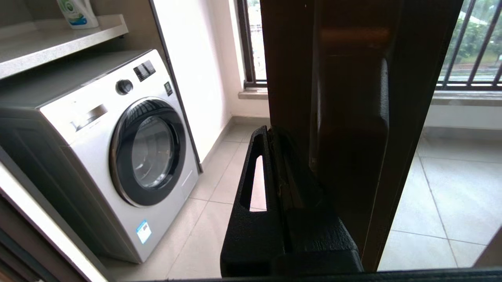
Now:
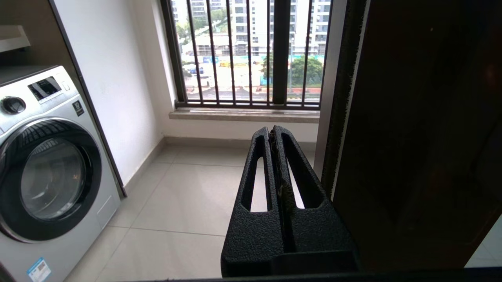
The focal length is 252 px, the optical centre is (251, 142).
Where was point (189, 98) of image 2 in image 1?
[257, 78]
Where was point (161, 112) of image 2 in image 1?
[231, 92]
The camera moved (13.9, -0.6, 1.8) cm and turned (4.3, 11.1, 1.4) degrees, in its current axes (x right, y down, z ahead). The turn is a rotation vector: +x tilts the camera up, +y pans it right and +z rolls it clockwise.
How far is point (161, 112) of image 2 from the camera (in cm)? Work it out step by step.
Same point in image 1: (231, 92)
Lens distortion: small
Without the rotation = (231, 92) rotated by (-4.3, -11.1, -1.4) degrees = (180, 111)
Parallax in x = 180 - 161 = 19 px
Pixels from centre = 180 - 251 = -71 px
Depth = (focal length * move right - pixels from centre * move ahead) / parallax = (252 * 13.9 - (-71) * 1.8) / 19 = (3502.8 - (-127.8)) / 19 = 3630.6 / 19 = 191.1 cm
